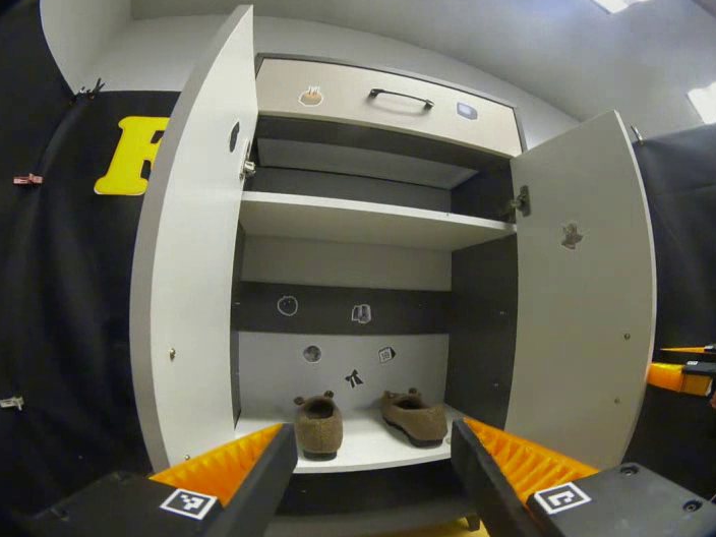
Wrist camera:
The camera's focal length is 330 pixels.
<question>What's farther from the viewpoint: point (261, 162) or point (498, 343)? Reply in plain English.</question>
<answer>I'd go with point (261, 162).</answer>
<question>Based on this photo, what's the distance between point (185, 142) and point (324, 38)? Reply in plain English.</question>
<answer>164.9 cm</answer>
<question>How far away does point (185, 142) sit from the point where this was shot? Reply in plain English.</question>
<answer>Approximately 18.0 cm.</answer>
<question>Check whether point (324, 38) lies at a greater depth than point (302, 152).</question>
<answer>Yes</answer>
